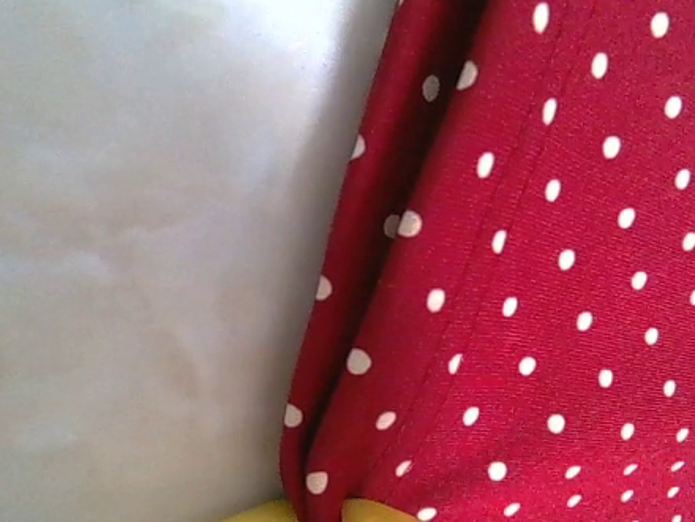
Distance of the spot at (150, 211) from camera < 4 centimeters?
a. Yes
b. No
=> b
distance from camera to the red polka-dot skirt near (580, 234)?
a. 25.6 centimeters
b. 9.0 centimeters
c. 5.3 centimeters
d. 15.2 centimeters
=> b
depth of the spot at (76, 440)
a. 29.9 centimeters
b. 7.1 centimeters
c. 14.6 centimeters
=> b
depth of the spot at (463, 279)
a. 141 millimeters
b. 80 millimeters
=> b
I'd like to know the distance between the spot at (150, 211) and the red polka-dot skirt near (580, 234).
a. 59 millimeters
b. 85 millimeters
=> a
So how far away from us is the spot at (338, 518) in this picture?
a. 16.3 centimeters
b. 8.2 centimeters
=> b
